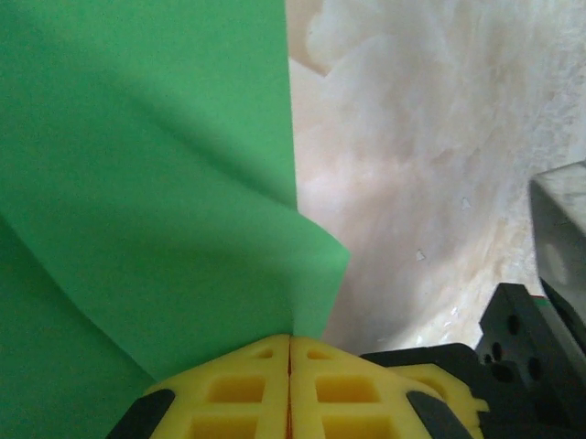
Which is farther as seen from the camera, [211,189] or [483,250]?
[483,250]

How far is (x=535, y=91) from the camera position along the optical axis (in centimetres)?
24.3

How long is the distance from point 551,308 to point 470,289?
0.13 m

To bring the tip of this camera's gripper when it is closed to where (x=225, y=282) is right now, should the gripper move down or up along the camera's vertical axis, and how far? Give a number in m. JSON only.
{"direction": "up", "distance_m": 0.022}

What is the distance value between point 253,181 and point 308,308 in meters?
0.04

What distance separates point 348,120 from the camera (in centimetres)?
10.9

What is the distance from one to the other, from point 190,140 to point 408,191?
10.6 cm

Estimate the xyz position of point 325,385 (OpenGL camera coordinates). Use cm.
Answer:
(0.8, -3.3, -7.2)

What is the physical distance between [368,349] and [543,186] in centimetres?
10.1

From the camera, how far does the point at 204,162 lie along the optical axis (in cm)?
6.8

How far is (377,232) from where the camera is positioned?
137 mm

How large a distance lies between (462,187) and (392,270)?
71 millimetres

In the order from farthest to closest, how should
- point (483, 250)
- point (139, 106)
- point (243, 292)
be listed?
point (483, 250), point (243, 292), point (139, 106)

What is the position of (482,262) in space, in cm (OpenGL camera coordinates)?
(13.5, -2.7, -24.7)

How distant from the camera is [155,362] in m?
0.07

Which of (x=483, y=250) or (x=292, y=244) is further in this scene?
(x=483, y=250)

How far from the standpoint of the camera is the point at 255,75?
0.242 feet

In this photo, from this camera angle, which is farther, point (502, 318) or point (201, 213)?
point (502, 318)

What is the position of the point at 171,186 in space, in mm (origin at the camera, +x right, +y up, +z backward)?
(-21, 7, -64)

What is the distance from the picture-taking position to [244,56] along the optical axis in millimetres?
71

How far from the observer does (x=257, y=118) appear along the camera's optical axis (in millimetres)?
76

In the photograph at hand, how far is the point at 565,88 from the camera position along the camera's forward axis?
1.008 feet

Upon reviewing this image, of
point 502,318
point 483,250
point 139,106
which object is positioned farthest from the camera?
point 483,250

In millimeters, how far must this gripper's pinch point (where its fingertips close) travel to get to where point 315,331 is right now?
11

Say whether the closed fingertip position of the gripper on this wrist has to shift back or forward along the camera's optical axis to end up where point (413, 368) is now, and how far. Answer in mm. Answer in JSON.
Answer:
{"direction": "forward", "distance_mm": 18}

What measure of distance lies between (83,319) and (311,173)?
6.6cm

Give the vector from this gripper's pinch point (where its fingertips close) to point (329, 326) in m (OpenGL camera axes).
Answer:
(0.014, -0.002, -0.034)
